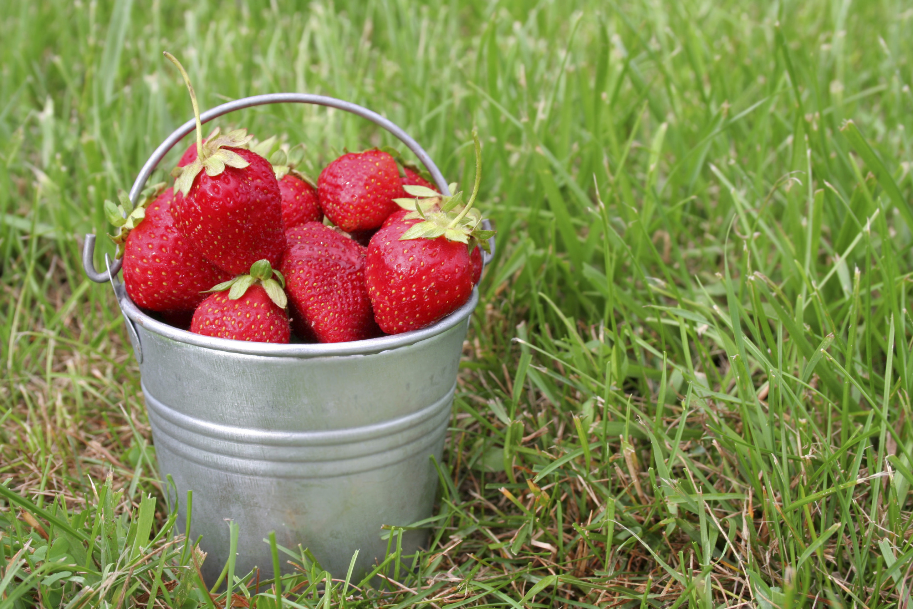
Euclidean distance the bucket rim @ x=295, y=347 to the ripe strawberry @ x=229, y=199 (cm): 5
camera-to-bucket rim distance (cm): 33
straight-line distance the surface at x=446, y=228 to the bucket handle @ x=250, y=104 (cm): 8
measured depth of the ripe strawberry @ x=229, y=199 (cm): 33
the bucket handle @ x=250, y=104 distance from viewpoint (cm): 36
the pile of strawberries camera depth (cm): 36
